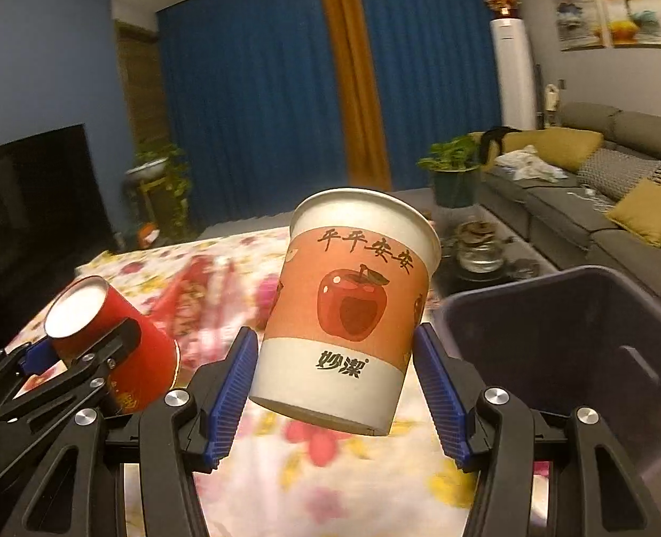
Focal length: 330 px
The camera sees point (348, 377) at a depth of 0.09 meters.
The z-distance from the camera to point (173, 137) is 2.82 meters.
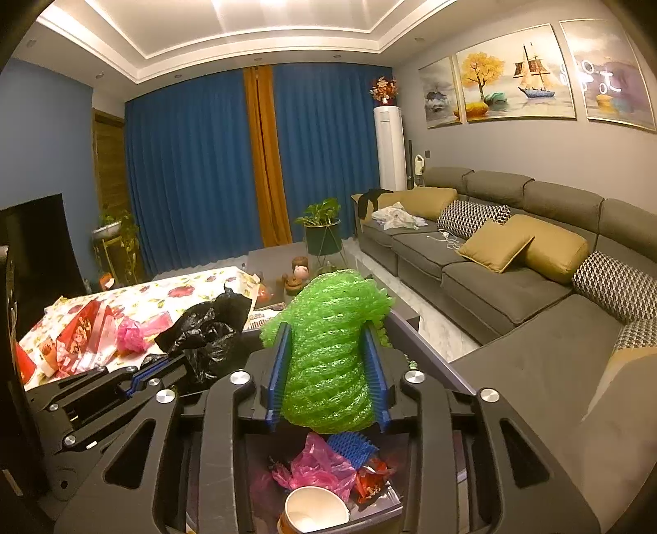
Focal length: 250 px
The camera sees point (173, 355) at a depth of 0.13 meters.
The z-distance from the camera to point (161, 213) is 2.58 meters.
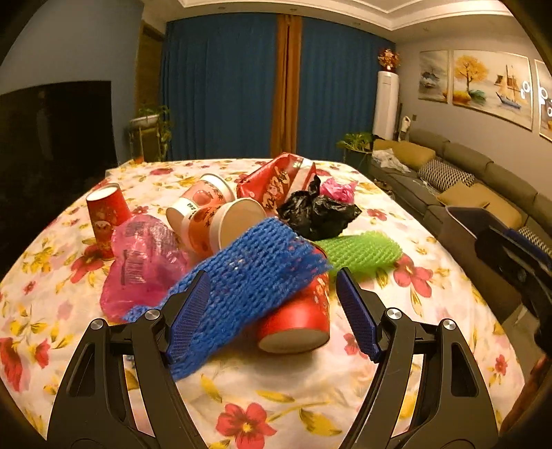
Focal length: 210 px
The camera sees point (352, 81) at a depth of 2.50 meters.
The z-distance from the camera to point (357, 92) is 2.59 meters.
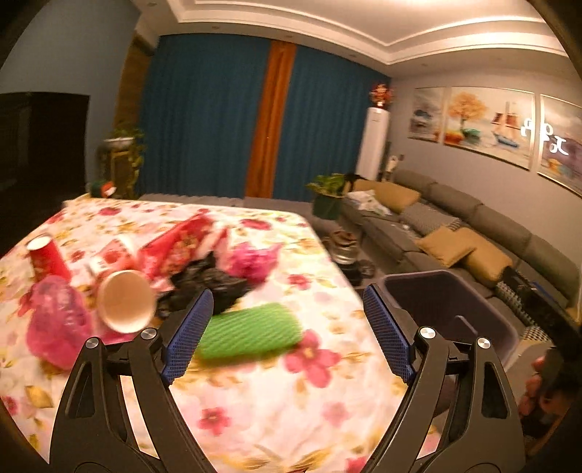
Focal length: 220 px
The camera sees point (403, 122) at a depth of 2.64 meters.
The z-distance from the camera to point (450, 181) is 1.94 meters.
